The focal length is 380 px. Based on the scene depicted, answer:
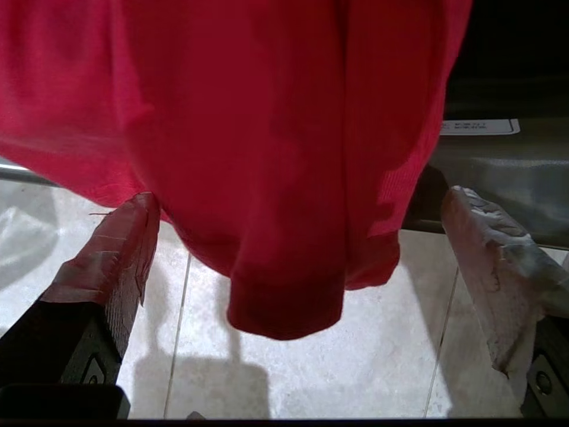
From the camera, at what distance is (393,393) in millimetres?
500

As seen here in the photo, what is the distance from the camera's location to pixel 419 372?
0.499 m

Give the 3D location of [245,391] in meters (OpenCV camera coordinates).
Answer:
(-0.053, 0.236, 0.499)

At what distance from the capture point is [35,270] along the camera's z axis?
1.600ft

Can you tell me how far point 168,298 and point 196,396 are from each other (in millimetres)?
137

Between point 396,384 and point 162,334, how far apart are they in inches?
12.32

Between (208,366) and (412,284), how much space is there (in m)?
0.286

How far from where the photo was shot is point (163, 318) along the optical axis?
49.3cm

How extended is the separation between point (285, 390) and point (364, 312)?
146 millimetres

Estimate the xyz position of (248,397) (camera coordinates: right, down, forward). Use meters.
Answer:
(-0.050, 0.243, 0.499)

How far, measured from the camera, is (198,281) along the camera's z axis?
0.491 m

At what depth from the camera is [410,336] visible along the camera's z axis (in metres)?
0.497

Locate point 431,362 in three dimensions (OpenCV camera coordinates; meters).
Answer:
(0.190, 0.193, 0.498)

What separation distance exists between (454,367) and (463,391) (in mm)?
33

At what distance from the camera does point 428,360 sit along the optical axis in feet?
1.635

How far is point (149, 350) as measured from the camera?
495mm

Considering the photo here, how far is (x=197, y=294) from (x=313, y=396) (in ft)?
0.667

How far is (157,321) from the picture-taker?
1.617ft
